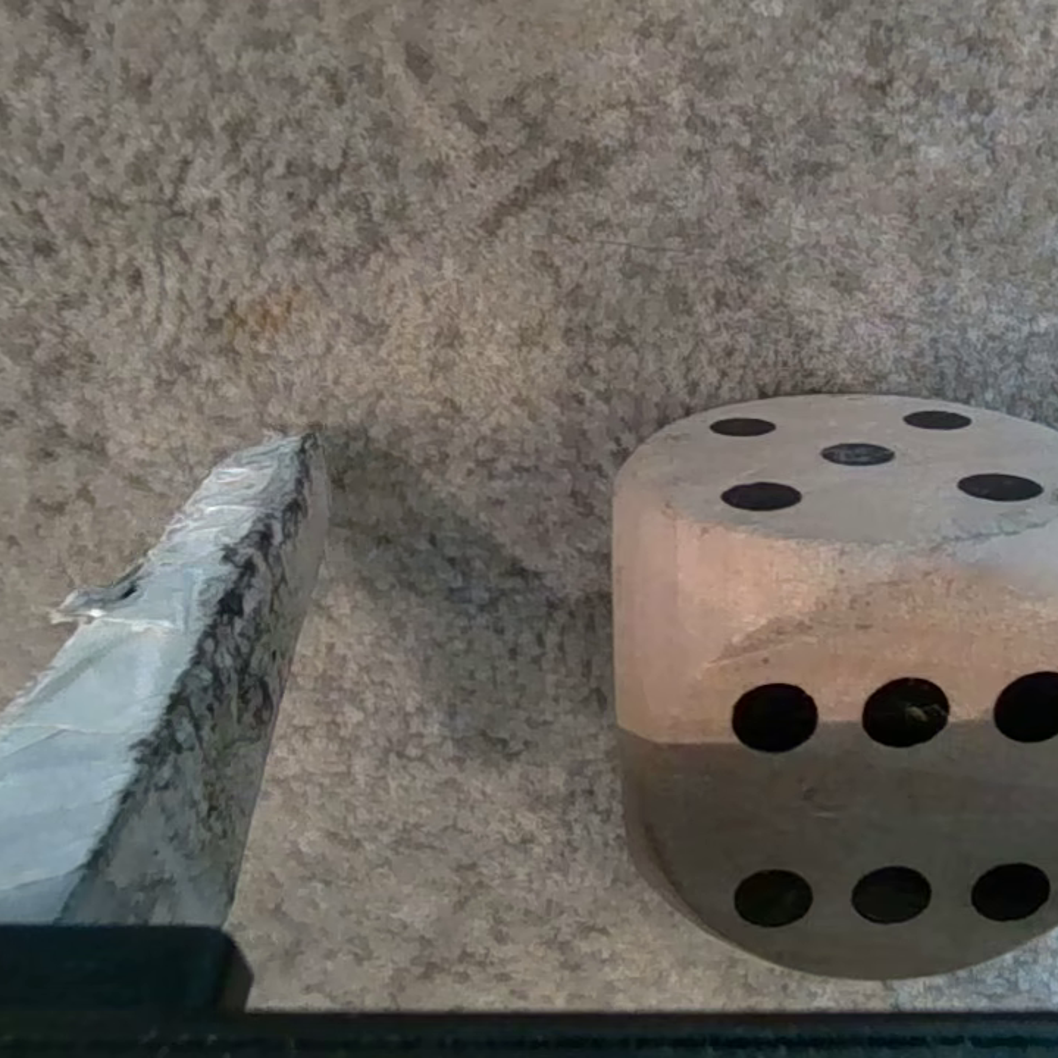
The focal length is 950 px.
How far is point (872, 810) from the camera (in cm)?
8.7
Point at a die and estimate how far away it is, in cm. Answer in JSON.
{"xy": [883, 637], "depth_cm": 8.0}
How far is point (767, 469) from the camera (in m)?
0.098
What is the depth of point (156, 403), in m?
0.136
